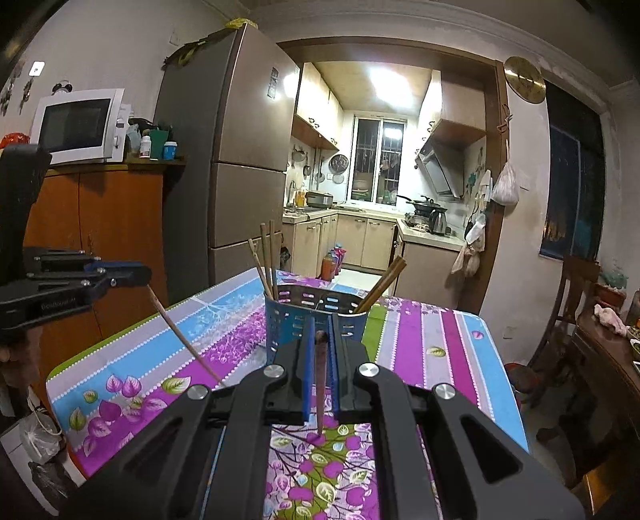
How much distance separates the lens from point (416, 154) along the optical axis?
2.864 metres

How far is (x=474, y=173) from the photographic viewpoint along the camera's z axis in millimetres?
1649

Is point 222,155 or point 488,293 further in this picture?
point 488,293

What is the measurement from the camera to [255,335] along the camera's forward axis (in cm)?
47.9

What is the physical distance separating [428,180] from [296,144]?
1.883m

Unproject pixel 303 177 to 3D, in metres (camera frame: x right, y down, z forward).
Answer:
(-0.254, -1.187, 3.199)

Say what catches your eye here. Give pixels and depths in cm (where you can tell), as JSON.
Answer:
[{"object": "microwave", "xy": [80, 124]}, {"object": "blue perforated utensil holder", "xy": [310, 320]}, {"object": "fridge", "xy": [236, 159], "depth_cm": 94.3}, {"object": "orange cabinet", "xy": [104, 223]}]

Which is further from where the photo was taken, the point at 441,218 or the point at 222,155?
the point at 441,218

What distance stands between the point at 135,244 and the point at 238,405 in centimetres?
104.3

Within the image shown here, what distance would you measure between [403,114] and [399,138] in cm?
39.3

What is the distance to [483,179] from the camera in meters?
1.291

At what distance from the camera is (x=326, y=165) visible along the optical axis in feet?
11.461

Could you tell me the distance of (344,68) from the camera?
190.8cm

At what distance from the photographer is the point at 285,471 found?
211 millimetres

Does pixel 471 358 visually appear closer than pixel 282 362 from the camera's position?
No

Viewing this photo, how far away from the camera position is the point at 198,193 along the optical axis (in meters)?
0.921

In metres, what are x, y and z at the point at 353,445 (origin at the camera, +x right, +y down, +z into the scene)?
(0.042, 0.238, 0.258)

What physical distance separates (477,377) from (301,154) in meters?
3.167
